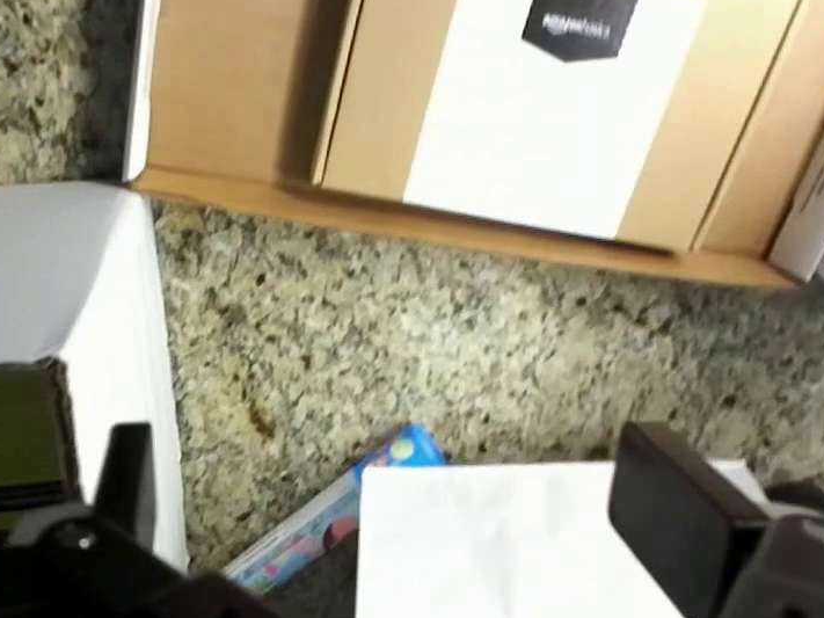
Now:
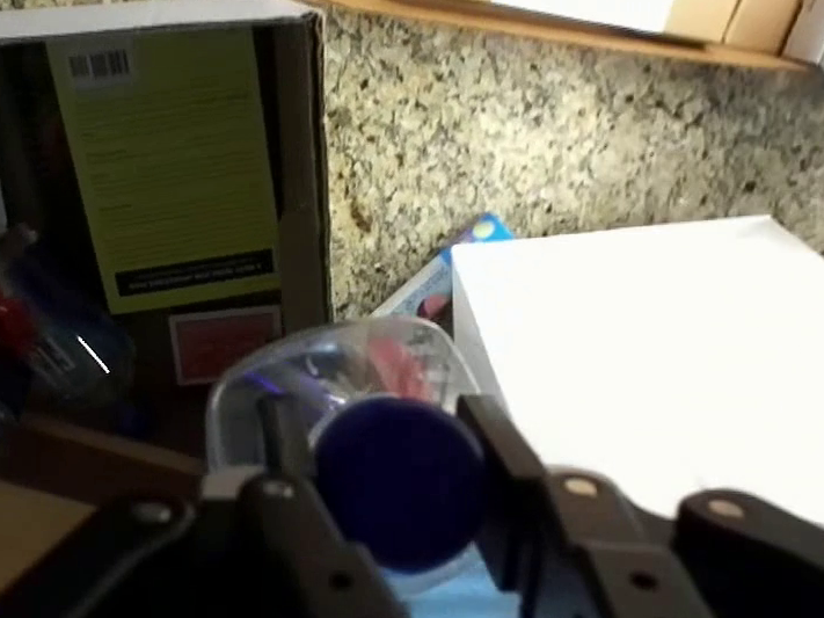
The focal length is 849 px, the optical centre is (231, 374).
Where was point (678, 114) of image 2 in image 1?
[641, 319]
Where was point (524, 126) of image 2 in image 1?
[454, 329]
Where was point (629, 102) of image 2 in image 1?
[581, 305]
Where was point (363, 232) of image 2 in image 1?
[265, 438]
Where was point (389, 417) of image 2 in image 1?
moved
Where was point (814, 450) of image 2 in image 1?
out of view
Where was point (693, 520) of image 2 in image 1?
on the gripper
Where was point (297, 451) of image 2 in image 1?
on the gripper
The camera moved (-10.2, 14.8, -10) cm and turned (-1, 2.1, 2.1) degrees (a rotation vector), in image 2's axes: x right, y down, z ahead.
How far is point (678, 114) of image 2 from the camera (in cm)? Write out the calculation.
In image 1: (641, 319)
Lens distortion: small
With the camera's turn undone = (641, 319) rotated by (1, -2.1, -2.1) degrees = (601, 291)
Disparity in y = 291 - 114 = 177 px
Pixels from centre = 291 - 374 = -83 px
Depth = (focal length × move down - pixels from centre × move ahead) / disparity = (849 × 14.8 - (-83) × (-10)) / 177 = (12565.2 - 830) / 177 = 11735.2 / 177 = 66.3 cm
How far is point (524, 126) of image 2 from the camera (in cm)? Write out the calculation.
In image 1: (454, 329)
Lens distortion: small
With the camera's turn undone = (454, 329) rotated by (1, -2.1, -2.1) degrees = (419, 307)
Disparity in y = 307 - 126 = 181 px
Pixels from centre = 307 - 374 = -67 px
Depth = (focal length × move down - pixels from centre × move ahead) / disparity = (849 × 14.8 - (-67) × (-10)) / 181 = (12565.2 - 670) / 181 = 11895.2 / 181 = 65.7 cm
